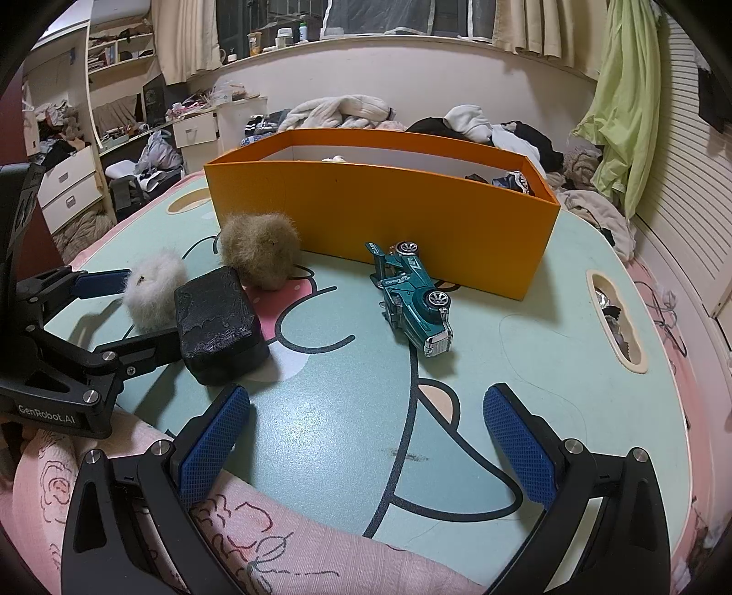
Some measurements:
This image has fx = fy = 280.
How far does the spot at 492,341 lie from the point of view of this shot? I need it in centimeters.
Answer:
13.8
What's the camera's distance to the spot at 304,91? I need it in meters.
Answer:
1.141
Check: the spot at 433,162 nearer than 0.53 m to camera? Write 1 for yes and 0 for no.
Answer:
1
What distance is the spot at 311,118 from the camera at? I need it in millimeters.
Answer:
1015
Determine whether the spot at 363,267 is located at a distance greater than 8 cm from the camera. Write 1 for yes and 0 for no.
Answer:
1
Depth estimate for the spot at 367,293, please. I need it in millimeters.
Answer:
165
